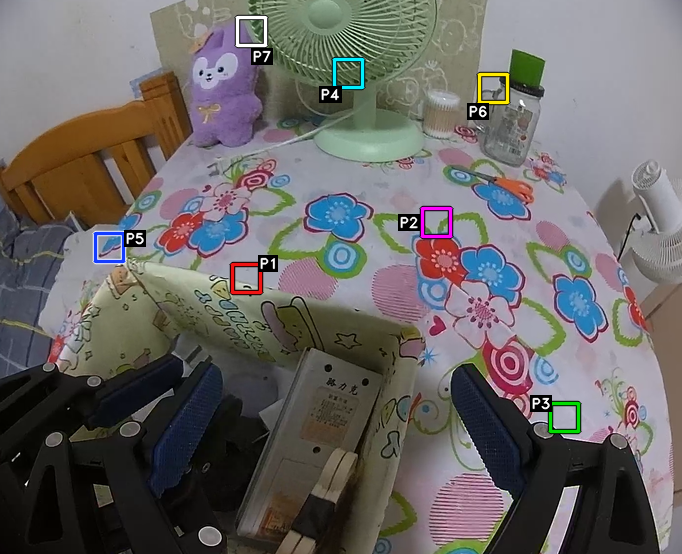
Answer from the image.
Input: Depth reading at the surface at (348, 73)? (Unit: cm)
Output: 28.9 centimetres
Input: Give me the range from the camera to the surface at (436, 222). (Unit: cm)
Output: 32.1 centimetres
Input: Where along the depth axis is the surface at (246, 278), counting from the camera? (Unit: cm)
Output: 27.9 centimetres
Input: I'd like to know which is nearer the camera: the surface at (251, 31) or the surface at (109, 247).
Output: The surface at (251, 31)
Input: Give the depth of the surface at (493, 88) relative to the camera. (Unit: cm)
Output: 42.9 centimetres
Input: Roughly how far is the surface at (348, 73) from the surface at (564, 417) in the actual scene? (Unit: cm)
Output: 40.7 centimetres
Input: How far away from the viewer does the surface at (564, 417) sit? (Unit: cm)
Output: 18.1 centimetres
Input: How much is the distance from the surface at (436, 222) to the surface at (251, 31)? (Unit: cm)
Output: 32.5 centimetres
